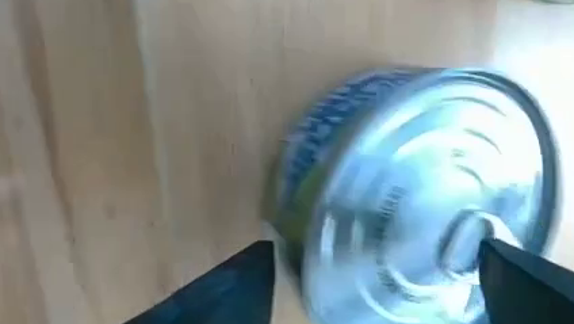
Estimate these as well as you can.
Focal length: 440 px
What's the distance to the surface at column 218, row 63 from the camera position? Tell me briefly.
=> About 6.1 in from the camera.
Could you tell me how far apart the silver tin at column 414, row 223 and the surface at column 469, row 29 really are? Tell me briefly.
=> Roughly 3.0 in in a straight line.
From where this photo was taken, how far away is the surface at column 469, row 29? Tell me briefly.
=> 5.7 in from the camera.
